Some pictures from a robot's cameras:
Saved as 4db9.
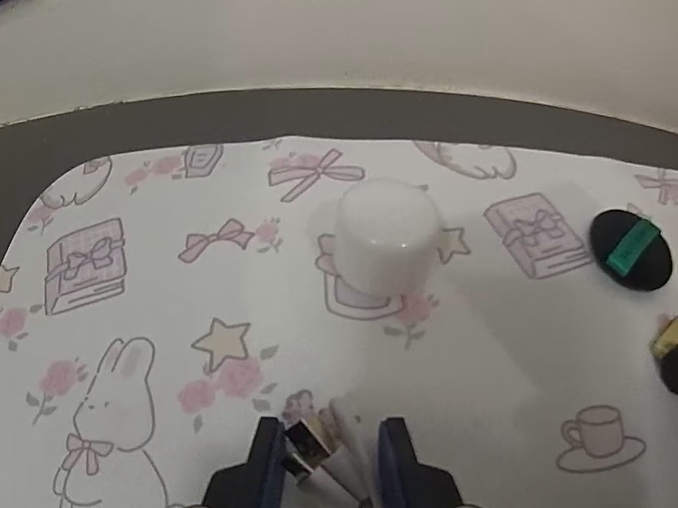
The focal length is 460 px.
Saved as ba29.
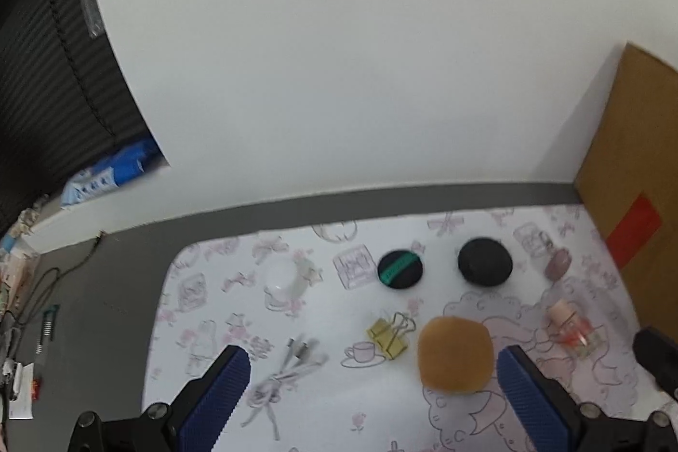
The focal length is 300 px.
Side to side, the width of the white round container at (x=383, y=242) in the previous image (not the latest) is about 3.4 centimeters.
